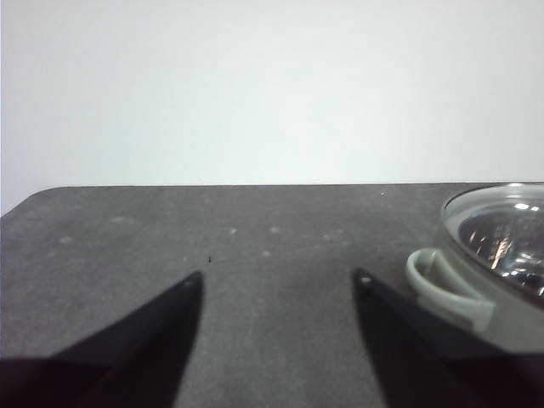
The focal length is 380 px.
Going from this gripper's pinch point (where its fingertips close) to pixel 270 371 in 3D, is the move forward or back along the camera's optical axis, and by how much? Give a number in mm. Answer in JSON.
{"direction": "forward", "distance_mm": 215}

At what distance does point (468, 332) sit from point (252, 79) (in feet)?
2.158

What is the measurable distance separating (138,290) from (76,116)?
1.350ft

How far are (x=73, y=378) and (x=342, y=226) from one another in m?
0.566

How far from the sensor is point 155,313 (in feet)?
0.321

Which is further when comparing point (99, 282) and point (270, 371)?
point (99, 282)

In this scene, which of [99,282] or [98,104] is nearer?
[99,282]

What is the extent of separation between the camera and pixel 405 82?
2.316 ft

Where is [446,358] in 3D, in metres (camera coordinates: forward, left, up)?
(0.077, -0.033, -0.031)

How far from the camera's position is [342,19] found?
0.658 m

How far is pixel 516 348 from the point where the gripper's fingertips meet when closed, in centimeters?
19.5

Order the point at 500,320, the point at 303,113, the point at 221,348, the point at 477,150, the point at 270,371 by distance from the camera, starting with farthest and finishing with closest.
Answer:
the point at 477,150, the point at 303,113, the point at 221,348, the point at 270,371, the point at 500,320

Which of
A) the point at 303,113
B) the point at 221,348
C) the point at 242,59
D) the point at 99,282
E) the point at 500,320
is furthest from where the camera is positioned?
the point at 303,113

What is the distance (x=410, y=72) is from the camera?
0.700m

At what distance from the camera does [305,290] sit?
0.459m

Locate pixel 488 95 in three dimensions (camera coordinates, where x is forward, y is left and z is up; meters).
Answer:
(0.724, -0.391, 0.203)

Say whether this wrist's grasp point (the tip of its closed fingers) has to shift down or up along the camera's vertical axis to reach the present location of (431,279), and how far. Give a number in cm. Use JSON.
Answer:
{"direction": "down", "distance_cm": 3.4}

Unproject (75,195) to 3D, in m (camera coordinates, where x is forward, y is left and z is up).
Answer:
(0.704, 0.369, 0.016)

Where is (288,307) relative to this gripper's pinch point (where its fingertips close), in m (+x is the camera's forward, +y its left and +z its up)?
(0.297, -0.011, -0.088)

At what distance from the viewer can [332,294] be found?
0.451 metres

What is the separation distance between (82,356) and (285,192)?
0.665 meters

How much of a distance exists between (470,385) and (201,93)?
0.690 metres

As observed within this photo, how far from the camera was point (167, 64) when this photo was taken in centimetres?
67.1

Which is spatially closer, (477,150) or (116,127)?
(116,127)

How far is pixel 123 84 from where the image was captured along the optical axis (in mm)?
681

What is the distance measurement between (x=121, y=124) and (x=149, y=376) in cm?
69.7

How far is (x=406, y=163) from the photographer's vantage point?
0.774 metres
